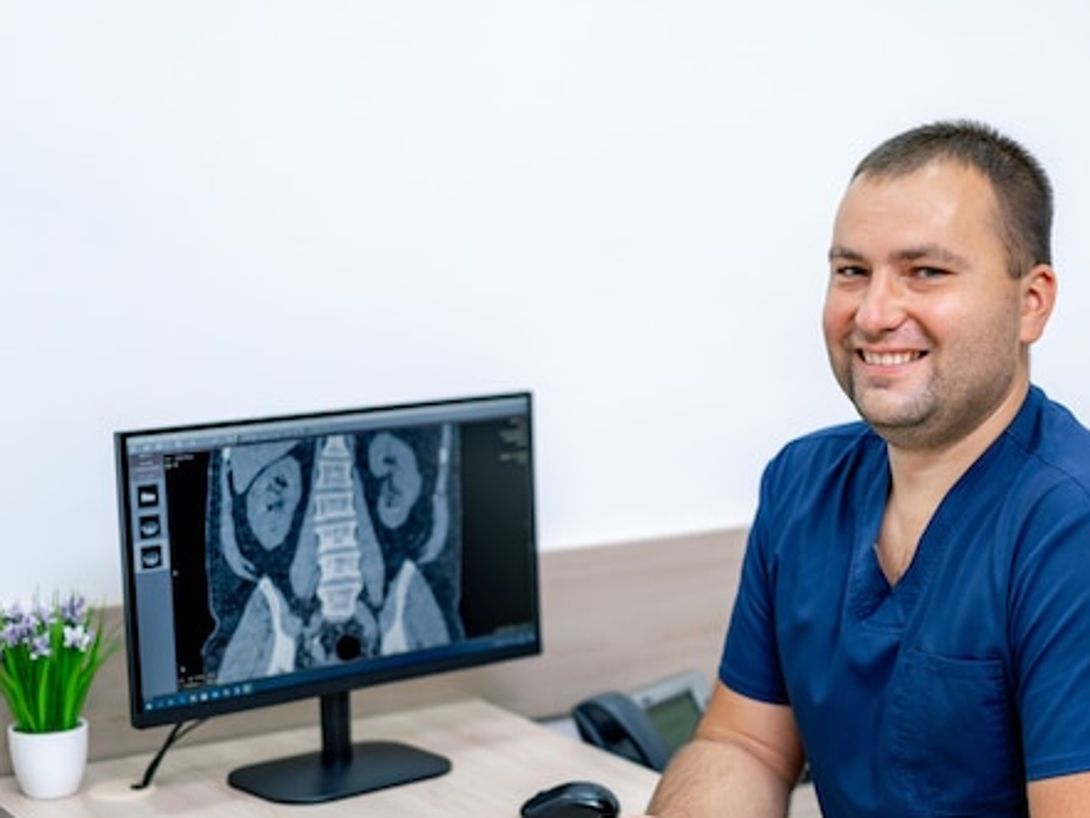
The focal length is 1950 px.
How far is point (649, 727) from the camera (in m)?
2.39
